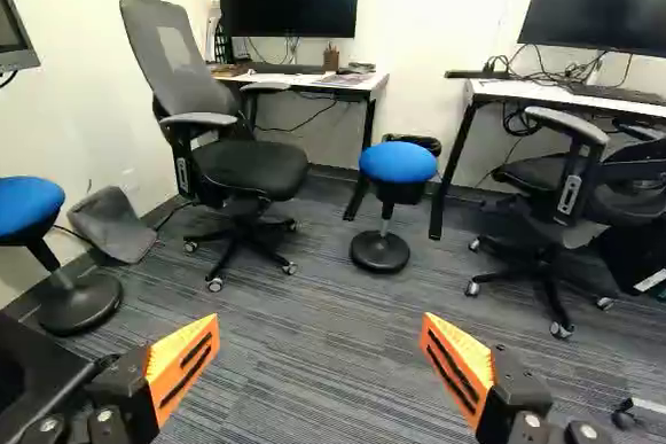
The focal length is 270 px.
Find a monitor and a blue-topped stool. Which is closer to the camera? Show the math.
Monitor: pixel (263, 4), depth ≈ 143.1 cm
Blue-topped stool: pixel (8, 210), depth ≈ 80.6 cm
Depths: 80.6 < 143.1
Answer: blue-topped stool
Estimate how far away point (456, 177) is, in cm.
196.1
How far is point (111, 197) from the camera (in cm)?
139.6
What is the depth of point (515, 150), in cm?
170.9
